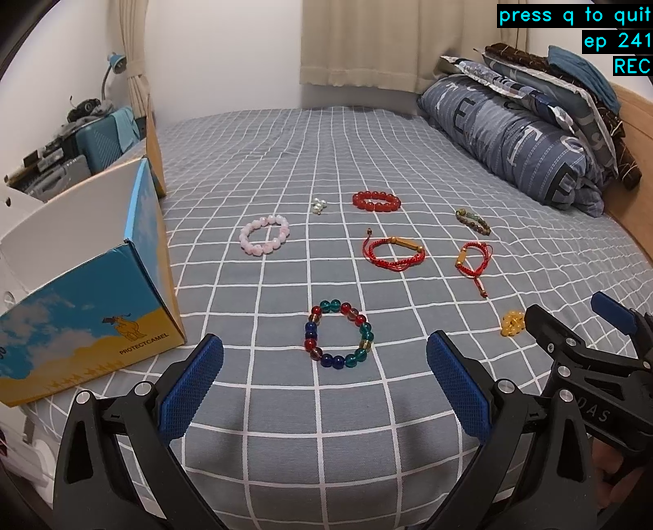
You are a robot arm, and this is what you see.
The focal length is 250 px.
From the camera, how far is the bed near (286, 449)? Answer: I'd say 12.8 centimeters.
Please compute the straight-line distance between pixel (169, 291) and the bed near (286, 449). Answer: I'd say 17.1 centimeters.
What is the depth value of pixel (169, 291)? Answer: 20.3 centimeters from the camera.
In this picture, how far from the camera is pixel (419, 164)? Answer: Close to 60.4 centimeters.
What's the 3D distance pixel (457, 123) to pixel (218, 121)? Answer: That's roughly 101.7 centimeters.
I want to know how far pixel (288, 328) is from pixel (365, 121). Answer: Roughly 98.4 centimeters in a straight line.
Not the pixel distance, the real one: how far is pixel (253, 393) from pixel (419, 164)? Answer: Roughly 65.4 centimeters.
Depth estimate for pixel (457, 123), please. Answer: I'd estimate 73.4 centimeters.
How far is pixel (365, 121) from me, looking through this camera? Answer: 91.0 centimeters.
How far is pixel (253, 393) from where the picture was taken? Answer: Roughly 15.8 centimeters from the viewpoint.
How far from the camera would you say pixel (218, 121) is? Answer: Pixel (218, 121) sits about 93.5 centimeters away.
